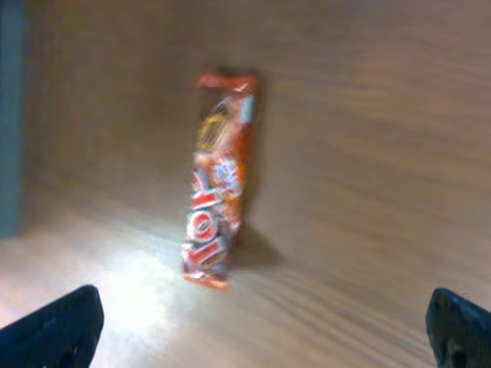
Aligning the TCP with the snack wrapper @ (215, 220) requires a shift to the left.
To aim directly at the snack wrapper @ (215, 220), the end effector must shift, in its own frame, down.
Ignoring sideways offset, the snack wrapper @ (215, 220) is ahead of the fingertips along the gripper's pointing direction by 15.2 cm.
